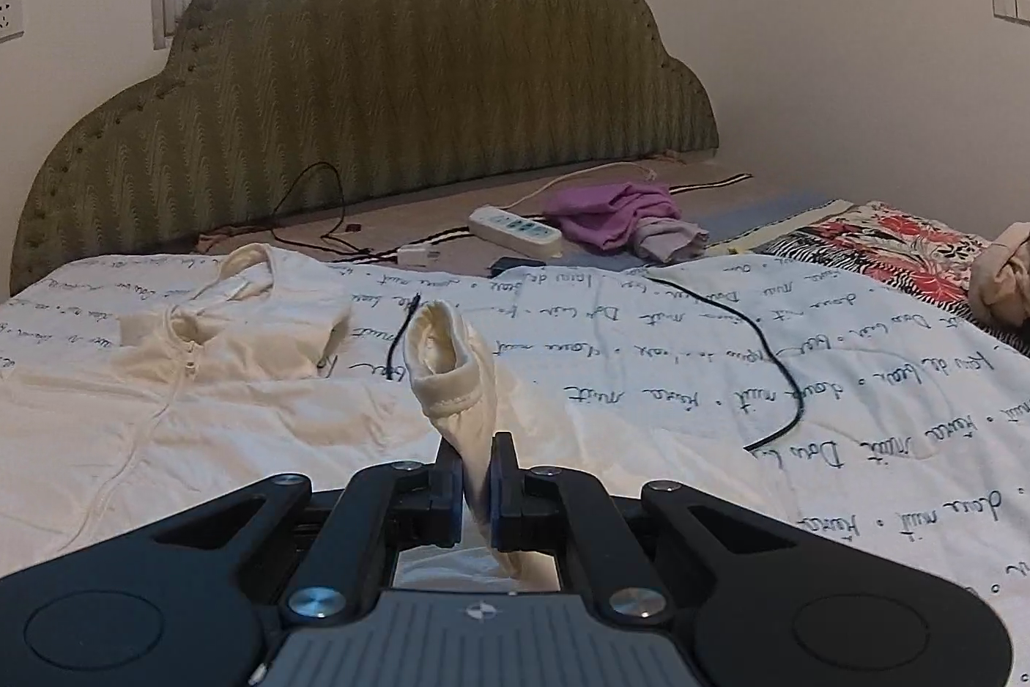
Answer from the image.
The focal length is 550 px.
<question>Camera-wise, the white power strip at column 508, row 229 or the headboard at column 450, row 34, which is closer?</question>
<answer>the white power strip</answer>
<question>Give me the range from the camera to the white bedspread at column 931, row 447. (in mm)</question>
<answer>around 269 mm</answer>
<question>what depth is the purple cloth at column 597, row 215 at
(in mm)</question>
<answer>around 860 mm</answer>
<question>Measure the purple cloth at column 597, row 215 for me, longest side. (in mm)</question>
<answer>around 209 mm</answer>
